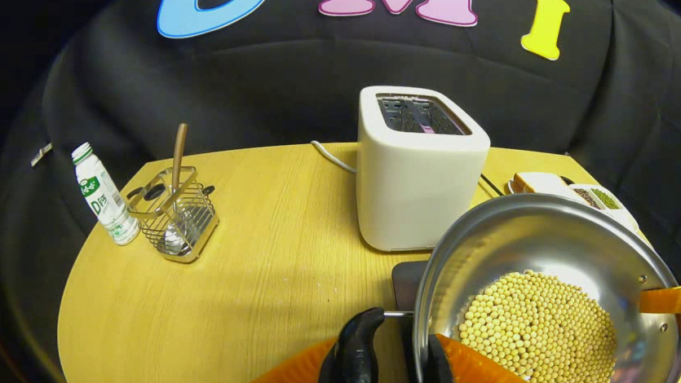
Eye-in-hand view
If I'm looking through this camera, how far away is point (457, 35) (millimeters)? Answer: 472 millimeters
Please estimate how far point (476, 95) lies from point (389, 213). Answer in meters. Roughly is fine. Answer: 0.54 meters
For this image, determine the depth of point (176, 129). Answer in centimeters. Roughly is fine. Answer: 57 centimeters
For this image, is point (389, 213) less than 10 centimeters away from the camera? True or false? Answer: false
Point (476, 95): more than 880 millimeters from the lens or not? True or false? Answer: false
